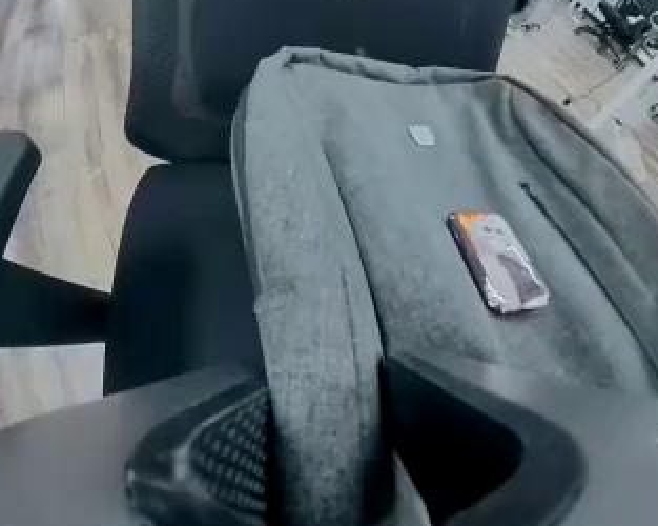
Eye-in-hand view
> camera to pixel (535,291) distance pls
around 157 mm
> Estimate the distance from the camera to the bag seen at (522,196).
around 204 mm
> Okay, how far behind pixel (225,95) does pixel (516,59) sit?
around 1238 mm
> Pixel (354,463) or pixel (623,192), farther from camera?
pixel (623,192)
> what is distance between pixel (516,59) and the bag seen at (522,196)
around 2089 mm
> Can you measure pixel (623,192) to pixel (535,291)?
around 120 mm
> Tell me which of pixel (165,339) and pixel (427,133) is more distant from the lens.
pixel (165,339)
